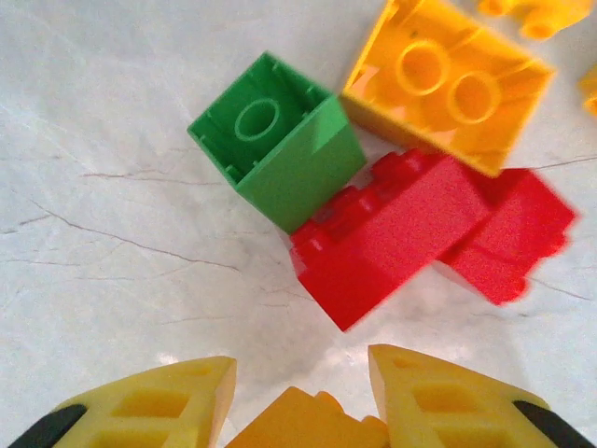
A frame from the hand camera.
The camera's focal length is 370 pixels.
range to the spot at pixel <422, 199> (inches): 3.5
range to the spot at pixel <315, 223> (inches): 4.1
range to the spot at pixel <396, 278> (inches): 3.5
